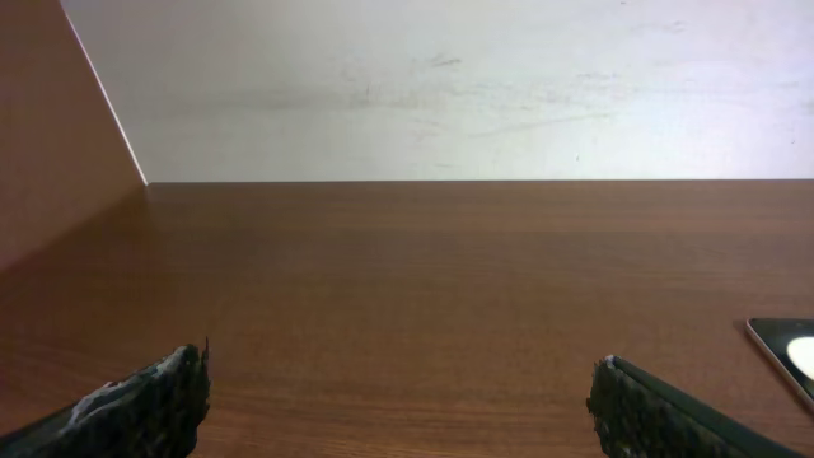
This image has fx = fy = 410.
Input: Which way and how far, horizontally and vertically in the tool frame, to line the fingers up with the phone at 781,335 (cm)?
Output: Move the gripper 28.8 centimetres right and 13.9 centimetres down.
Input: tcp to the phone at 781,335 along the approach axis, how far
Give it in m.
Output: 0.177 metres in the pointing direction.
